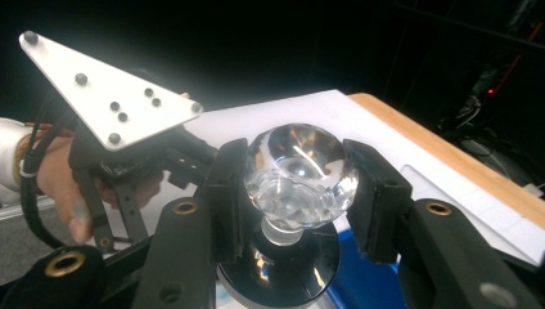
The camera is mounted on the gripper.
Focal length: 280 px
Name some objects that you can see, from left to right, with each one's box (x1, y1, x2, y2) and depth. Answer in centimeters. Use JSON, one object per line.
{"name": "white triangular marker plate", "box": [19, 35, 202, 152], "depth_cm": 15.2}
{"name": "white paper sheet", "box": [143, 90, 545, 265], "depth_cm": 34.7}
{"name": "black round base", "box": [217, 223, 339, 308], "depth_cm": 11.6}
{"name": "blue plastic object", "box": [326, 230, 406, 309], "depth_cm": 26.1}

